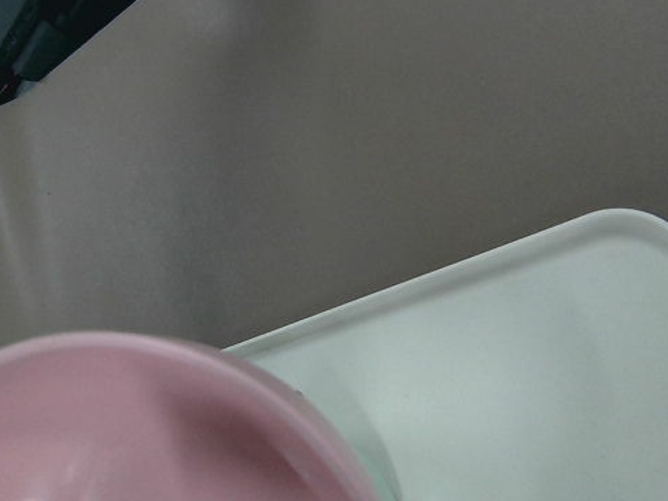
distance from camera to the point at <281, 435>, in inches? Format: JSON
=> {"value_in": 8}
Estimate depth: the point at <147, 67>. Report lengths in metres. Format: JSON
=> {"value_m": 0.47}
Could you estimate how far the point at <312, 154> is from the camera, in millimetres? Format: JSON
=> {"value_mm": 385}
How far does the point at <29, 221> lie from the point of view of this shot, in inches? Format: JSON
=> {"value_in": 21}
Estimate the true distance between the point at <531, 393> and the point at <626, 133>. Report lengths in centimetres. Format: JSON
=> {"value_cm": 13}
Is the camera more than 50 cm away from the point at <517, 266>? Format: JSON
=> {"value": false}
